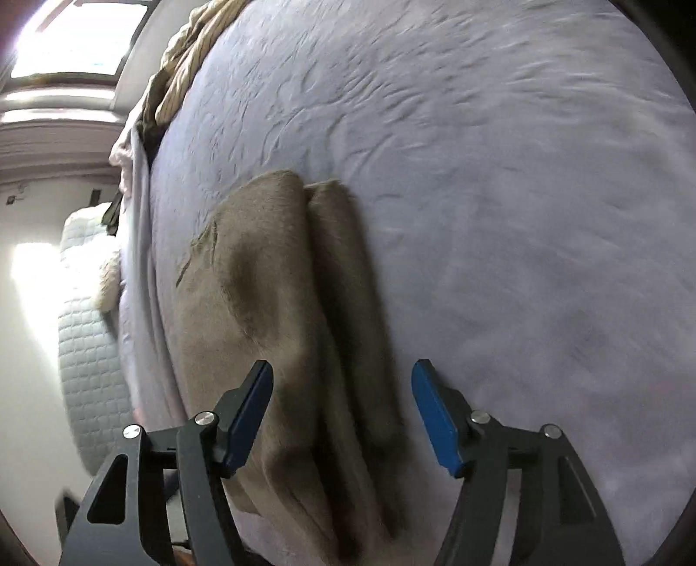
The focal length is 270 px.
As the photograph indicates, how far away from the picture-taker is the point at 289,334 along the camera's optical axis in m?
0.126

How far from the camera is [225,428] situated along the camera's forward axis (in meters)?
0.072

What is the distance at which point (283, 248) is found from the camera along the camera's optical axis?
12.9cm

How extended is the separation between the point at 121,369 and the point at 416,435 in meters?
1.497

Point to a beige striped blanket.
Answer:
[192,61]

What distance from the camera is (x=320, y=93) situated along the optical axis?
146mm

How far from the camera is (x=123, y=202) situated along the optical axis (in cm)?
107.0

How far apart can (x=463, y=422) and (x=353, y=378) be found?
0.066 m

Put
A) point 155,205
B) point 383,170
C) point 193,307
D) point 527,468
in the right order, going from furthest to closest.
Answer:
point 155,205, point 193,307, point 383,170, point 527,468

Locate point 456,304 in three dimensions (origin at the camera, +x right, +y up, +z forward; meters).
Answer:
(0.046, -0.002, 0.104)

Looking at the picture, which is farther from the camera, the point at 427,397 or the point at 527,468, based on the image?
the point at 427,397

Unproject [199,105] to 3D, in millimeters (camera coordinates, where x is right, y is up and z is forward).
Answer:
(-263, 351, 336)

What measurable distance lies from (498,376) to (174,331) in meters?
0.471

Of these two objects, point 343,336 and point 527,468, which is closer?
point 527,468

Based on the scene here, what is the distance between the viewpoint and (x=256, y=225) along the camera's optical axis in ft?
0.469

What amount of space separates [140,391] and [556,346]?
3.631 feet

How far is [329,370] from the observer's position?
125mm

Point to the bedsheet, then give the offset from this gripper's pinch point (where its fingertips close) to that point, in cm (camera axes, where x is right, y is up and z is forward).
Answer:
[500,218], offset (6.0, 6.8, -4.1)

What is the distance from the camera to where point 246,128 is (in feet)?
0.698

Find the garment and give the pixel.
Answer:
(270, 314)
